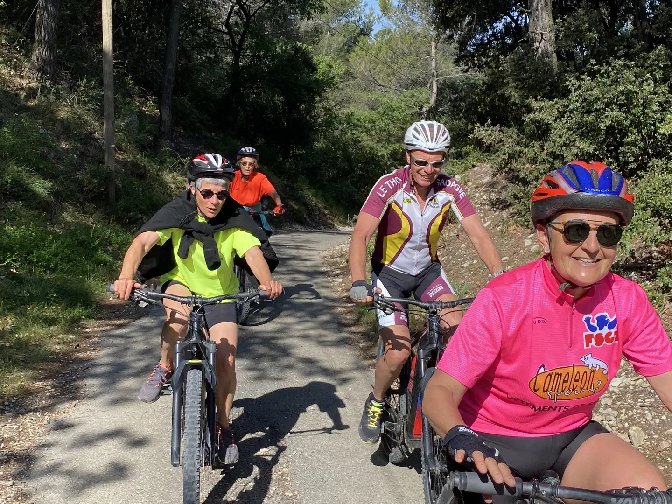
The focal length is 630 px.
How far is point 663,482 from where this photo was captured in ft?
7.26

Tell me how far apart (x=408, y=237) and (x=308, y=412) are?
1944 millimetres

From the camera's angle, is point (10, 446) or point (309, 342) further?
point (309, 342)

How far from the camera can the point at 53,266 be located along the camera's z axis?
892 centimetres

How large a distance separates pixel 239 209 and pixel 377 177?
28.9m

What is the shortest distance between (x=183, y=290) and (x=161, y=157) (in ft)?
47.4

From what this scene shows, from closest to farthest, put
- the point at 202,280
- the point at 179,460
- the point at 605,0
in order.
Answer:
the point at 179,460, the point at 202,280, the point at 605,0

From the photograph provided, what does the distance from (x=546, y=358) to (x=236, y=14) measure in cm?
2781

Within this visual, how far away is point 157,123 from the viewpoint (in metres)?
21.1

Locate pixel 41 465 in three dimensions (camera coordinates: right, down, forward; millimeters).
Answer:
(-2042, 1482, 4364)

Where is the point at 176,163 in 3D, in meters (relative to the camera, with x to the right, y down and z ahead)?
(-4.68, -2.61, 18.48)

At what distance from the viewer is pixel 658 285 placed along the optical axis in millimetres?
6836

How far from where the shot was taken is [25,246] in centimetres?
901

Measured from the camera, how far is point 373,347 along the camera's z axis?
748 cm

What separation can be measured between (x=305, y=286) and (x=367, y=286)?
691cm

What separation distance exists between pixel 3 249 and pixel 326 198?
796 inches

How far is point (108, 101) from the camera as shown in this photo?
11932 millimetres

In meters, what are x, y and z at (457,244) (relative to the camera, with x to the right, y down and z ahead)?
(2.30, -0.14, 11.89)

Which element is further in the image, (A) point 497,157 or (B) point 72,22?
(B) point 72,22

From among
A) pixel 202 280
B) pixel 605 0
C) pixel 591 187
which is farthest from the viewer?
pixel 605 0

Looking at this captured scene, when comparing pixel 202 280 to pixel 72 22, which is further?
pixel 72 22

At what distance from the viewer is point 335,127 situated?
34.4m

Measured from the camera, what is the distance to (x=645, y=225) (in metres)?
6.71
